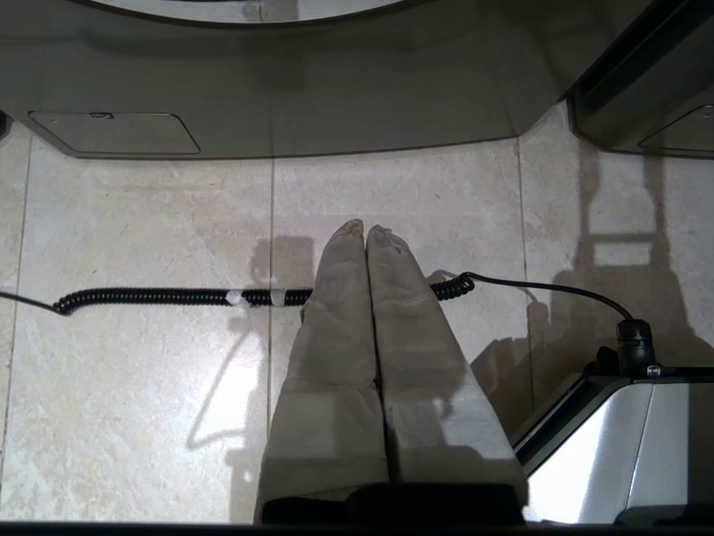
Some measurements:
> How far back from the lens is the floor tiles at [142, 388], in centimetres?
About 60.1 centimetres.
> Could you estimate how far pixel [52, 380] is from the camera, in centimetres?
Estimated at 59.5 centimetres.
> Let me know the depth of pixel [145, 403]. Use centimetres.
It's 59.9 centimetres away.
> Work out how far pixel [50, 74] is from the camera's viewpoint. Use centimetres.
The depth is 42.0 centimetres.
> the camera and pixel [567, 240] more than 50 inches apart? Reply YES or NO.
NO
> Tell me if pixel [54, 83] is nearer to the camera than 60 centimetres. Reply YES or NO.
YES
